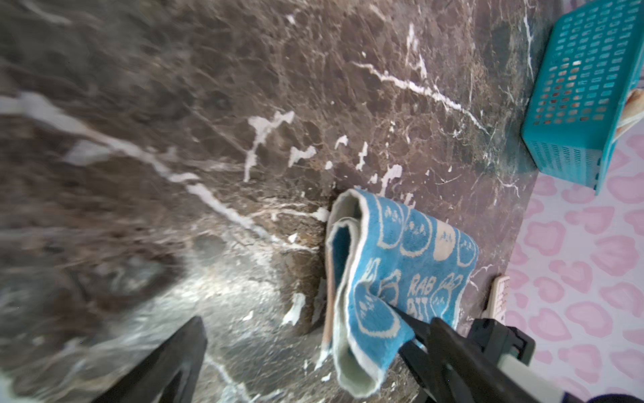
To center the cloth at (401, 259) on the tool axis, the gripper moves 8.3 centimetres right and 5.0 centimetres down.
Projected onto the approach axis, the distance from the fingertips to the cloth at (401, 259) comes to 10.0 centimetres.
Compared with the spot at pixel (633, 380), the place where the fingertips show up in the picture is higher.
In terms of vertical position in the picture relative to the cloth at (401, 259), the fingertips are further down.
